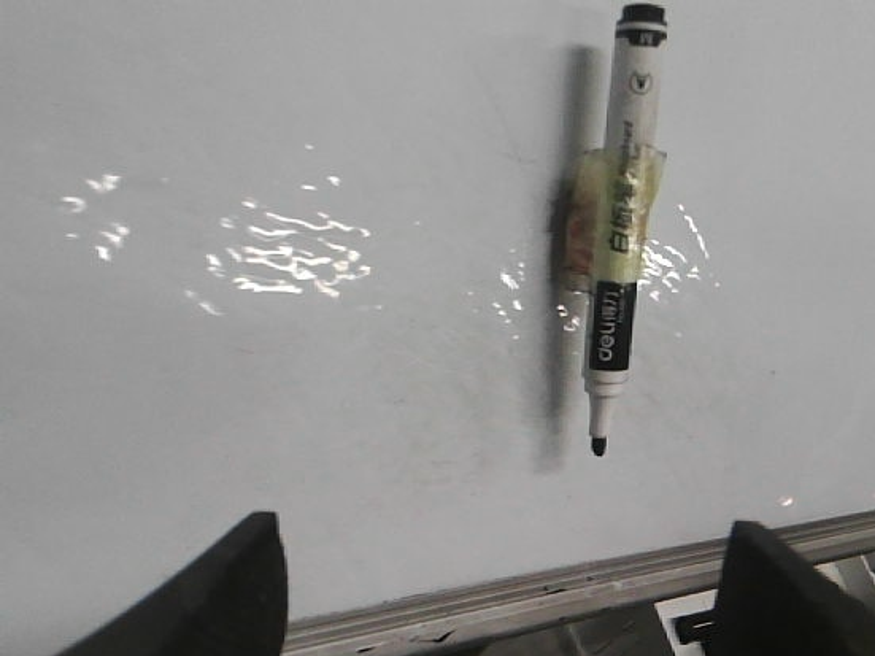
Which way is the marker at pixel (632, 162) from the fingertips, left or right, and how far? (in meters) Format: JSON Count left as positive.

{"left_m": -0.038}

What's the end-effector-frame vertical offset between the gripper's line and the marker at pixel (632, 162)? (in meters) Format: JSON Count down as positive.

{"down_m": -0.043}

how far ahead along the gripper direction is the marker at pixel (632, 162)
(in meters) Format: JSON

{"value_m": 0.134}

